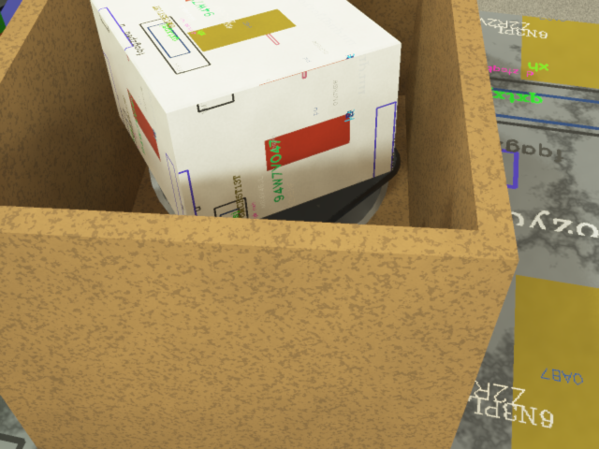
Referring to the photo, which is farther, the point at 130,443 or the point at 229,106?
the point at 130,443

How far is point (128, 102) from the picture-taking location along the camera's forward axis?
0.301m

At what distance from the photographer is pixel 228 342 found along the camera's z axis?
26.3cm

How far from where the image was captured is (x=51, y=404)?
314mm

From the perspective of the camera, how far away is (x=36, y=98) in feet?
1.005

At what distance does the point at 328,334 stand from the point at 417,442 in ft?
0.311

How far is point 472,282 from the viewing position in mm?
224

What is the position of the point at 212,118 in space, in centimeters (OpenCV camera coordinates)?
(-3.0, -3.7, 24.4)

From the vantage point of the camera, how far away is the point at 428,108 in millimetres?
375

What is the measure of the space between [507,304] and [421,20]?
18.0cm

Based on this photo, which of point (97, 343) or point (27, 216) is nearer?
point (27, 216)

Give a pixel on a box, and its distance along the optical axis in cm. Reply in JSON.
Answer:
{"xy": [252, 98], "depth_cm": 24.7}

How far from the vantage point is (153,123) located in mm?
263

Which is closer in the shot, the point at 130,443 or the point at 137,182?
the point at 130,443

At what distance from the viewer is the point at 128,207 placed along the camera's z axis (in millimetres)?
447

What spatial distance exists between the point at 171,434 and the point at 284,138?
0.507 ft

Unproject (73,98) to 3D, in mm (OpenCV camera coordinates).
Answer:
(-111, -62, 347)

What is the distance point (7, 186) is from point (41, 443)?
0.140 meters
